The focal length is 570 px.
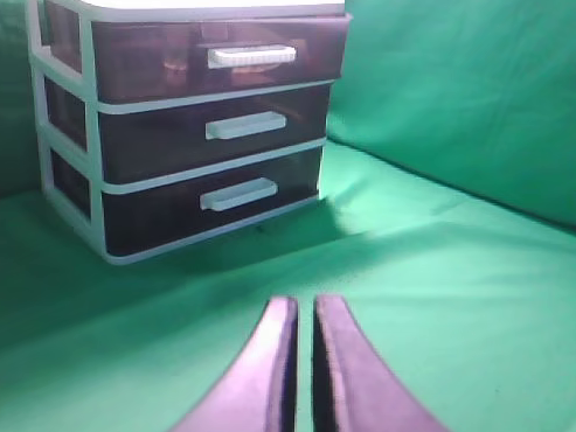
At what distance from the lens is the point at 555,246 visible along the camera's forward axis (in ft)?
2.696

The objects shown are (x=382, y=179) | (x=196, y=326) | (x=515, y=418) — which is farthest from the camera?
(x=382, y=179)

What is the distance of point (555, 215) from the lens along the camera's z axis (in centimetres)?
86.3

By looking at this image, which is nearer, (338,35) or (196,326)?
(196,326)

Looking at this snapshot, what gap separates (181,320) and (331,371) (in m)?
0.530

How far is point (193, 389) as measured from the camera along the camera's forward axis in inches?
20.37

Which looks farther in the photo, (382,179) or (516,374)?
(382,179)

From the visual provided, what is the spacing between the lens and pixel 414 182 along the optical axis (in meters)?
0.976

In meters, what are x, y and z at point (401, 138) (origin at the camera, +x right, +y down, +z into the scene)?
(0.199, -0.136, 0.998)

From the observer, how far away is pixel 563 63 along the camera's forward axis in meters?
0.768

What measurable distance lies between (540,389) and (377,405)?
55.0cm

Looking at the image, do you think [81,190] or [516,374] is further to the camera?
[81,190]

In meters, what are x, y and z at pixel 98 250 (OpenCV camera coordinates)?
(-0.227, 0.041, 0.699)

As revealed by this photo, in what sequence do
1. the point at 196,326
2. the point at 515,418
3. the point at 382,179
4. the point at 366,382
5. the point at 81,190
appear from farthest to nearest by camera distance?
the point at 382,179
the point at 81,190
the point at 196,326
the point at 515,418
the point at 366,382

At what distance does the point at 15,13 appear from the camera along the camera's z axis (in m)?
0.743

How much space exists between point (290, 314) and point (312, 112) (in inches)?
27.64

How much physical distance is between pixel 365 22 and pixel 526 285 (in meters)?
0.506

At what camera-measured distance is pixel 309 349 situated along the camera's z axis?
0.342 ft

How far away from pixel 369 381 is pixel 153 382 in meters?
0.471

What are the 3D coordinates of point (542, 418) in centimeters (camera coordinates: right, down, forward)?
(22.9, 18.1, 52.6)

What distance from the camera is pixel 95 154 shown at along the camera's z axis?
2.098 feet

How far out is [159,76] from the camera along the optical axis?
2.029 ft

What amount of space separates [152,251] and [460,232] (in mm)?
432
